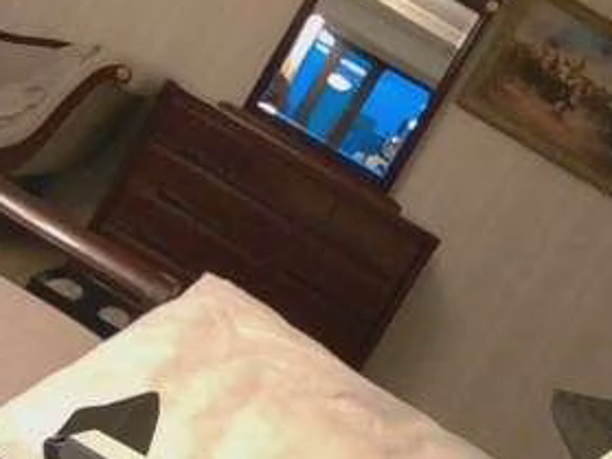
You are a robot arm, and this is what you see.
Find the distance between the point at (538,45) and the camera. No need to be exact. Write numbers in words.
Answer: Three hundred forty-eight centimetres
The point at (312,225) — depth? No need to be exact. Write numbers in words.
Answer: Three hundred ten centimetres
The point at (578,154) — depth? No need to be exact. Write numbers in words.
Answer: Three hundred fifty-two centimetres
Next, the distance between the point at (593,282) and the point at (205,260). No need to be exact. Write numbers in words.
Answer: One hundred sixty-one centimetres
